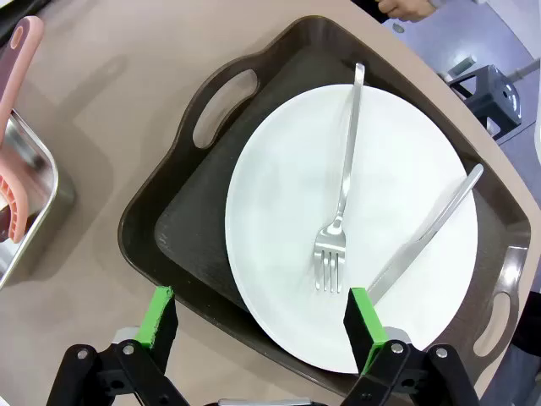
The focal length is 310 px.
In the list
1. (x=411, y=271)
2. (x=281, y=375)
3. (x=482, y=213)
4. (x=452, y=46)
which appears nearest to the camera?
(x=281, y=375)

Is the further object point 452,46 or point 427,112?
point 452,46

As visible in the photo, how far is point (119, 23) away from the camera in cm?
24.9

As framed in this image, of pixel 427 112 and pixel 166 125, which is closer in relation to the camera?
pixel 166 125

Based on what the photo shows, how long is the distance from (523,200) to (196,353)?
0.460m

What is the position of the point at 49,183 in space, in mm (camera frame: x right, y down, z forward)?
(-190, -22, 214)

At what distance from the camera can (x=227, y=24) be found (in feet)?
0.893

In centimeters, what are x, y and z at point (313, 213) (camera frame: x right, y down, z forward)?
(3.4, 0.4, 25.4)

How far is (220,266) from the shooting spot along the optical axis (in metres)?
0.244

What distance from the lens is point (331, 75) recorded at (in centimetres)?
28.8

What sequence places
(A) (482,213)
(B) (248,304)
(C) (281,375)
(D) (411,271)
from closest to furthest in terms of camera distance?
(B) (248,304), (C) (281,375), (D) (411,271), (A) (482,213)

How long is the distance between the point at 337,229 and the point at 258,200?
72 millimetres

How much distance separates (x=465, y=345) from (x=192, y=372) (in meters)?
0.303

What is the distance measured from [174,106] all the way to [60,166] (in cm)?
11.6

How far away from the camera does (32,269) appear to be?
206 millimetres

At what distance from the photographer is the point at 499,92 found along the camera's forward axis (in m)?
1.041

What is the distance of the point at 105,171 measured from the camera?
0.232m

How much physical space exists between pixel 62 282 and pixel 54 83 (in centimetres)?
18.8

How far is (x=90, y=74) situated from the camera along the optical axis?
0.237 meters

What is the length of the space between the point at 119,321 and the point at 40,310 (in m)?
0.079

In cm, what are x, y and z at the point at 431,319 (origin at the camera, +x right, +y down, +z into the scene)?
(15.5, 10.8, 25.8)

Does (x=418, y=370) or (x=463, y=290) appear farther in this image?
(x=463, y=290)

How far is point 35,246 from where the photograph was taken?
18.5cm
